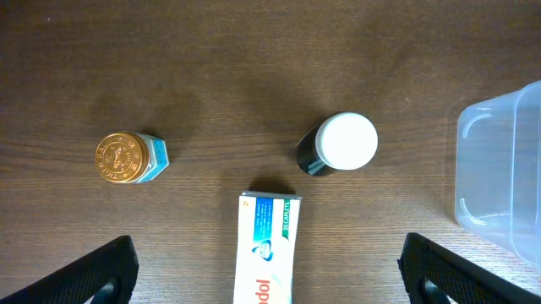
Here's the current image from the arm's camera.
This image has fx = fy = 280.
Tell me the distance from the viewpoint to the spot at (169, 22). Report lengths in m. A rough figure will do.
I'd say 0.26 metres.
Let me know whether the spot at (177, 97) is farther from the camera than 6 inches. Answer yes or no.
yes
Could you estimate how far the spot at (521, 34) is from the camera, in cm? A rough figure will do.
24 centimetres.
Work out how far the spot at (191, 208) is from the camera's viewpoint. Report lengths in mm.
It's roughly 257 millimetres from the lens.
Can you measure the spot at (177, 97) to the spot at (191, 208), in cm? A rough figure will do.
About 10 centimetres apart.
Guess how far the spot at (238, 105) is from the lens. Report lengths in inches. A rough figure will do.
About 10 inches.
